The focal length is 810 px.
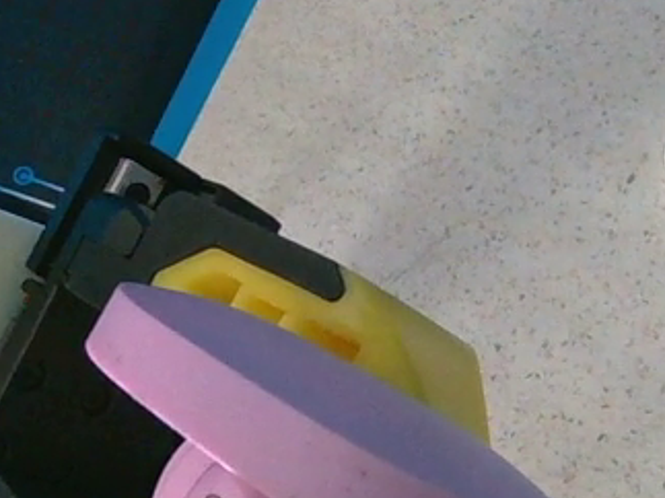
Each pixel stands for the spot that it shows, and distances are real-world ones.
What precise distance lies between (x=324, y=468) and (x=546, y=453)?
338 millimetres

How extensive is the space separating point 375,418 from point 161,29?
708 millimetres

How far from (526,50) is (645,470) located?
0.790 feet

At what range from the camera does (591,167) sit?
416mm

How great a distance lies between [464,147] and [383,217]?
0.218 feet

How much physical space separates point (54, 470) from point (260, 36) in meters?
0.553

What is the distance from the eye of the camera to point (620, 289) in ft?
1.265

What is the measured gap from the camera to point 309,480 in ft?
0.239

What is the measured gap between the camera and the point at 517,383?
0.408m

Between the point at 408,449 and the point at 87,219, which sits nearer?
the point at 408,449

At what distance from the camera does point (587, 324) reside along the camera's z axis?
39.2 centimetres

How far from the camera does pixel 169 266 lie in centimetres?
14.0

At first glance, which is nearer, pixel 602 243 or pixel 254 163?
pixel 602 243

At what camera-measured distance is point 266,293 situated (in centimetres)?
13.1

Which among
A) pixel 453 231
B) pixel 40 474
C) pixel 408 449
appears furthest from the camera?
pixel 453 231

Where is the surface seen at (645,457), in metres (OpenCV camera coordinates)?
(0.137, 0.092, 0.354)

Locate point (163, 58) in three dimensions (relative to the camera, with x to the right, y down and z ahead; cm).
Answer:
(-15.6, -17.5, 75.0)

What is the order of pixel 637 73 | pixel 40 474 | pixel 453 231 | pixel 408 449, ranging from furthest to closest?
pixel 453 231 → pixel 637 73 → pixel 40 474 → pixel 408 449

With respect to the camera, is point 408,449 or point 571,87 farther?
point 571,87

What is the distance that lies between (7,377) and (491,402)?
300 mm

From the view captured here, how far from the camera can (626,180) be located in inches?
15.81

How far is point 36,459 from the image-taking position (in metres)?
0.162

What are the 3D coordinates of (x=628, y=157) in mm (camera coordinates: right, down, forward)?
(144, -44, 404)
